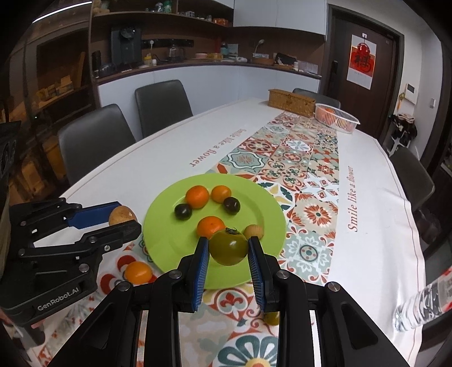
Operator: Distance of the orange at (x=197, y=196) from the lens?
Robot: 0.276m
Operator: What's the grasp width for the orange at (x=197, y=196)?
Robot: 0.037m
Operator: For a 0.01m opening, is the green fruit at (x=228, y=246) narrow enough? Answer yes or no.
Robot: No
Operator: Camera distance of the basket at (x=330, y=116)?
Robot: 0.706m
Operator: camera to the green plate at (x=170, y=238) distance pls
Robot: 0.244m
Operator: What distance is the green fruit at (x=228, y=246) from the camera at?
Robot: 0.108m
